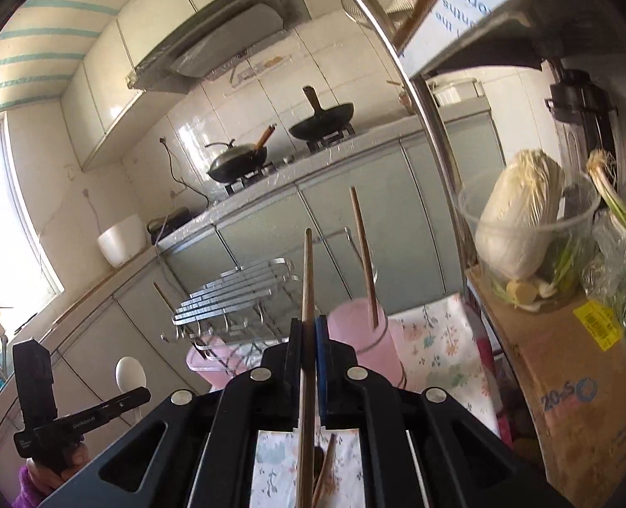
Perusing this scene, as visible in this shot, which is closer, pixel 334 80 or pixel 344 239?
pixel 344 239

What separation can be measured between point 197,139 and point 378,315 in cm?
161.3

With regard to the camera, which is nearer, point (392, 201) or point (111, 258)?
point (392, 201)

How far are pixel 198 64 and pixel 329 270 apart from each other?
1.28 m

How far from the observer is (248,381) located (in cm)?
7.4

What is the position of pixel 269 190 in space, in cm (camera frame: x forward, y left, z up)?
(89.7, 15.6, 23.1)

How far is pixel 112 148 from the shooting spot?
47.86 inches

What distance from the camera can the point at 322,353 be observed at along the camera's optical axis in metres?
0.09

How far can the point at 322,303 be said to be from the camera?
1.10m

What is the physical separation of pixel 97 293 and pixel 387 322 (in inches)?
40.46

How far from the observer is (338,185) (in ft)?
2.84

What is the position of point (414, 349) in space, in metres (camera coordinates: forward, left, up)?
(0.351, -0.156, -0.145)

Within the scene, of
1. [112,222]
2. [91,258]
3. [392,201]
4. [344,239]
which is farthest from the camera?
[112,222]

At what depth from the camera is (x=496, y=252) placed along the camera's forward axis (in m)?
0.27

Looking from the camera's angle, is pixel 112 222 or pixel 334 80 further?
pixel 112 222

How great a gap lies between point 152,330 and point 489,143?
1.54 metres

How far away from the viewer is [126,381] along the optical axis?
0.665ft

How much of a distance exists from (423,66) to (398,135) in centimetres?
56.1

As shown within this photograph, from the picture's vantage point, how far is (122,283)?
0.85 m

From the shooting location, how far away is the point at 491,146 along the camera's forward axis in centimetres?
69.4

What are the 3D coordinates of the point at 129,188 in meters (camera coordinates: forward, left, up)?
(1.556, 1.408, 0.512)

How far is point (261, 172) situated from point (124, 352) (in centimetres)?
103.7

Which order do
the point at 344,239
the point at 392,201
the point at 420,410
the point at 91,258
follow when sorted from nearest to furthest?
the point at 420,410 → the point at 392,201 → the point at 344,239 → the point at 91,258
